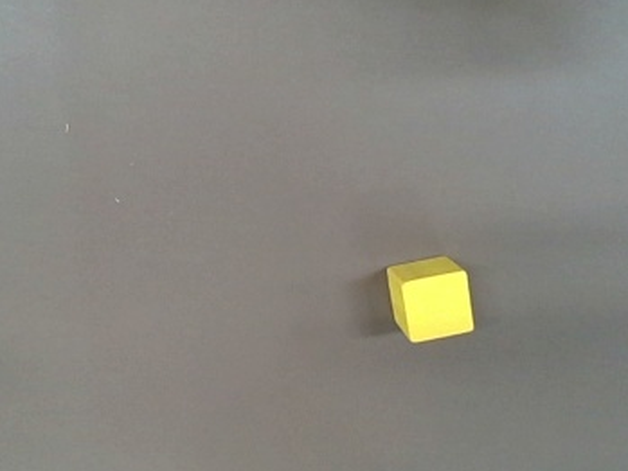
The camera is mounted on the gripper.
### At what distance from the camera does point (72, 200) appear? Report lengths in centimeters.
52.7 cm

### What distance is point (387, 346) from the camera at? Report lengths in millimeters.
587 mm

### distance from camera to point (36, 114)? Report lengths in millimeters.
509 mm

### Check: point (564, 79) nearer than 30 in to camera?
Yes

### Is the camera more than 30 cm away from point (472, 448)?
Yes

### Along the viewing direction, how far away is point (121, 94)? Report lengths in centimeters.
51.5 cm

